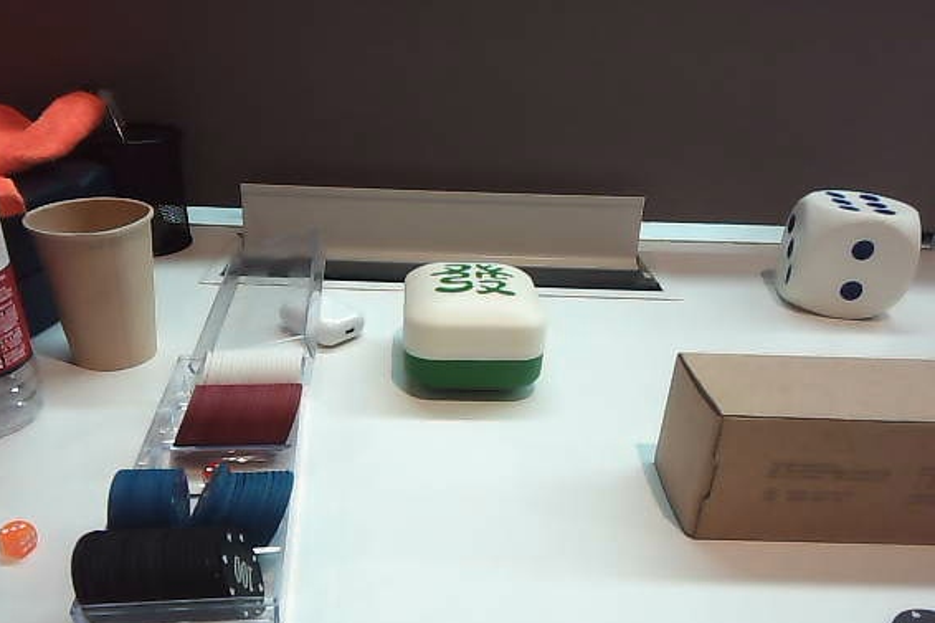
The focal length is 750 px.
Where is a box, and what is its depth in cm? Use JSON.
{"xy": [782, 447], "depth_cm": 33.1}
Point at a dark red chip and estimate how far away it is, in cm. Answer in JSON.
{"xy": [250, 413], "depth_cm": 38.1}
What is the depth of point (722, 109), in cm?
67.7
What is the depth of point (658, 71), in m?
0.66
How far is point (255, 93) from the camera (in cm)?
67.7
